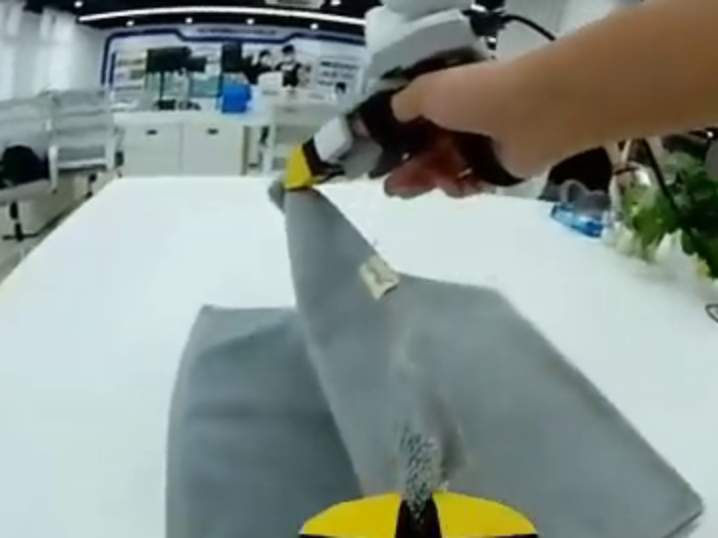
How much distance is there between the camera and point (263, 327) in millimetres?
413

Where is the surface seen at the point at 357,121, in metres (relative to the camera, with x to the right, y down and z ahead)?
(-0.004, -0.096, 0.265)

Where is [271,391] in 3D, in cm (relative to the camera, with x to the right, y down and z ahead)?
(-7.3, 9.6, 32.7)

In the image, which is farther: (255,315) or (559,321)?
(559,321)

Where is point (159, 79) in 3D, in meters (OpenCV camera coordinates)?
(-2.813, -2.572, 4.915)

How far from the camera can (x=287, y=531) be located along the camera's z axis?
210 mm

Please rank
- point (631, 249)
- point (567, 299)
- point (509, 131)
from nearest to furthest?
1. point (509, 131)
2. point (567, 299)
3. point (631, 249)

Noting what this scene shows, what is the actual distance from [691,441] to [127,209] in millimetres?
920

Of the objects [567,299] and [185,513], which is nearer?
[185,513]

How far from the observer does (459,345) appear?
16.67 inches

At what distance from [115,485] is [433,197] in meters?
0.982

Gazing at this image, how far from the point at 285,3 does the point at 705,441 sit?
6478 mm

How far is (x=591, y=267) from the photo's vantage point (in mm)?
734

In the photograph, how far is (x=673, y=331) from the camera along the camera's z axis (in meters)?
0.515

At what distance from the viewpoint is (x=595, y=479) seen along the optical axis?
25.5 centimetres

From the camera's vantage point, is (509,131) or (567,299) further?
(567,299)

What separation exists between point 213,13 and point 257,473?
6.518 m

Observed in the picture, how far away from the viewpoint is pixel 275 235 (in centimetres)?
66.2

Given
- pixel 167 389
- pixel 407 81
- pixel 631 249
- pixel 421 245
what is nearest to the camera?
pixel 407 81

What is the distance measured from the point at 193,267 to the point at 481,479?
0.424 metres

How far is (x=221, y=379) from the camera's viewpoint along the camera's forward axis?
332 millimetres

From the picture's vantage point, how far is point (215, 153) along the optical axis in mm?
2533

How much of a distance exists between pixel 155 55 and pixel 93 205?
5438mm
